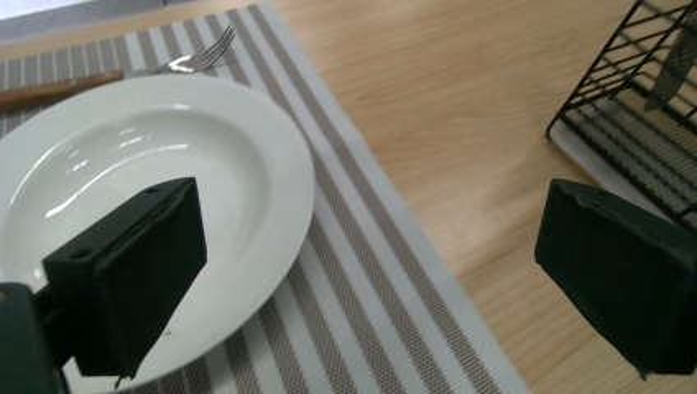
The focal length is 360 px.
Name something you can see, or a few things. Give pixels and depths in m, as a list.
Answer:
- striped placemat [362,296]: 0.214 m

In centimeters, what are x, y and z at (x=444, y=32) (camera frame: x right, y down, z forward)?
(9.9, -17.1, 36.7)

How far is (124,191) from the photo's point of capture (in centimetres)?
24.2

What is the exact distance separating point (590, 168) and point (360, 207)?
16.7 cm

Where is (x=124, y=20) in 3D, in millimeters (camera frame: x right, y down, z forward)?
(-233, -184, 367)

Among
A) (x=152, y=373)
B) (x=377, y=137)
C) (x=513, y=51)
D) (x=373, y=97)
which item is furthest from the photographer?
(x=513, y=51)

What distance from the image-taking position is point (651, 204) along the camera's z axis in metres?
0.237

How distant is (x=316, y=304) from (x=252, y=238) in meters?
0.054

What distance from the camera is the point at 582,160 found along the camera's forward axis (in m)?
0.257

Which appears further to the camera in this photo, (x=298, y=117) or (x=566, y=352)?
(x=298, y=117)

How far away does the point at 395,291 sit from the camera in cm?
21.6

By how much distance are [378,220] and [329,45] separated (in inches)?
7.95

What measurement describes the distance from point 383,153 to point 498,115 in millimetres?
109

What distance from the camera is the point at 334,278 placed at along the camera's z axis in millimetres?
220

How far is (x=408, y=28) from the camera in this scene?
368 millimetres

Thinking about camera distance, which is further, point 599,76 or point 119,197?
point 599,76

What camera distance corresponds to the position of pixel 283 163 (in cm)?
22.9

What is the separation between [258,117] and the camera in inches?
9.81
